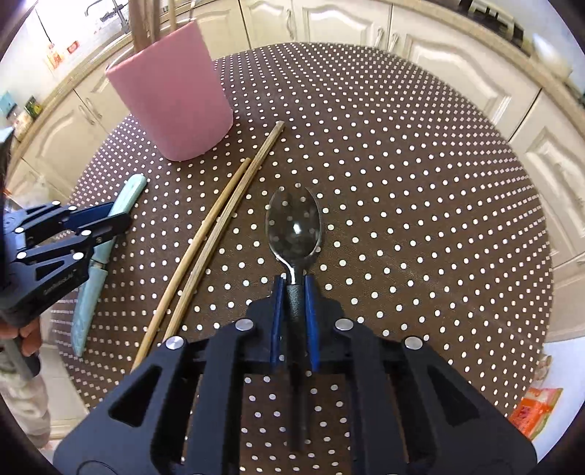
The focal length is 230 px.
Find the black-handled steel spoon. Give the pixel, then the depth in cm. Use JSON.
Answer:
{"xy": [294, 226], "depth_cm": 12.9}

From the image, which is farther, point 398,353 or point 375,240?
point 375,240

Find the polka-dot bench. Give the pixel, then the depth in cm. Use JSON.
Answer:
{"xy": [402, 164], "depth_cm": 14.6}

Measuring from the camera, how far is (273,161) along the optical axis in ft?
0.514

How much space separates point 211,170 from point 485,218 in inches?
8.24

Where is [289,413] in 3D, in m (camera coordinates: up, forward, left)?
(-0.099, 0.089, 0.003)

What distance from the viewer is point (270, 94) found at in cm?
19.3

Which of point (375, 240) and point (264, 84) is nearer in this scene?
point (375, 240)

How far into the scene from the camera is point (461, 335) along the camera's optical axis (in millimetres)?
95

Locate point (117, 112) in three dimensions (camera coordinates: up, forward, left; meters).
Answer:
(0.518, 0.694, 0.806)

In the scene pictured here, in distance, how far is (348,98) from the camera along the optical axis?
7.18 inches

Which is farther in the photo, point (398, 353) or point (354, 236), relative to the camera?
point (354, 236)

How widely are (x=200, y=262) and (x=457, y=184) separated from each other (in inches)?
7.43

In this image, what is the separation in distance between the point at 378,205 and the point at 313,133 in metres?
0.076

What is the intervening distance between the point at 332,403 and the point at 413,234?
10.9 cm

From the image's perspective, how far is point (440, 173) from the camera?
5.55 inches

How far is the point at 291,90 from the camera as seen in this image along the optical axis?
0.635 feet

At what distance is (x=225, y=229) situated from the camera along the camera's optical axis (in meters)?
0.138

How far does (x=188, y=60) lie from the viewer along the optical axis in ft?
0.332
